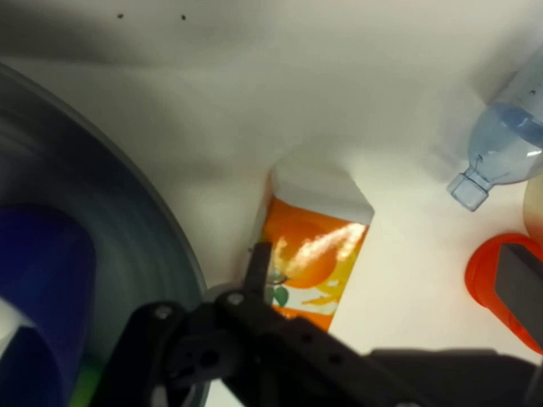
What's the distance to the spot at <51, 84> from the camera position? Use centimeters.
17.4

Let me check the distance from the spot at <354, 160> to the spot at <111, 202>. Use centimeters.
10.9

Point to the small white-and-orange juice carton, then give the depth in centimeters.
<310, 248>, 15.7 cm

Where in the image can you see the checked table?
No checked table visible.

